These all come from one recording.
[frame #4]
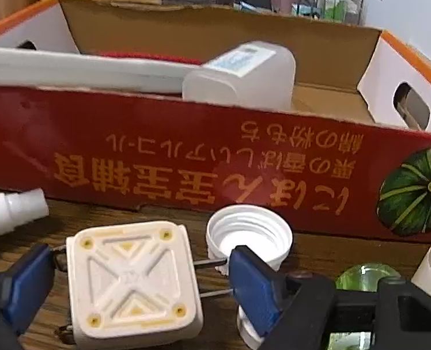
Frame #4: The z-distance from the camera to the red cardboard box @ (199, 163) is 20.8 cm.
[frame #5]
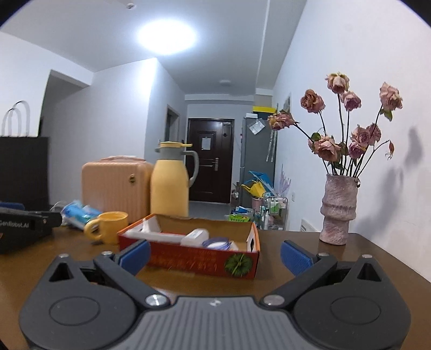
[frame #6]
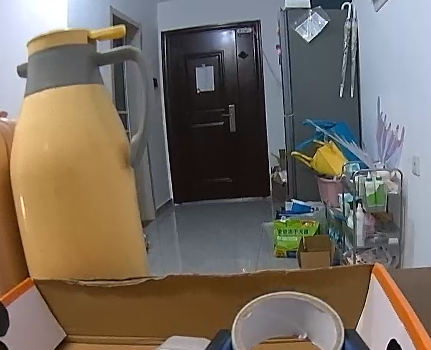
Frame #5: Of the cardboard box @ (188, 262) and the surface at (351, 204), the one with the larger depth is the surface at (351, 204).
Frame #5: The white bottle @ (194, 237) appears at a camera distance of 46.6 cm.
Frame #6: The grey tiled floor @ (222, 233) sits 358.0 cm from the camera.
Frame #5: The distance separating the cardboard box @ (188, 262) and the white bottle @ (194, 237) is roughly 6.9 cm.
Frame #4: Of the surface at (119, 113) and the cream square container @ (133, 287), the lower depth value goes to the cream square container @ (133, 287).
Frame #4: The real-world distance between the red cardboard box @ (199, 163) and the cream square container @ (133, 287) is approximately 9.4 cm.
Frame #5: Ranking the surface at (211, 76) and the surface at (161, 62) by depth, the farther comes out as the surface at (211, 76).
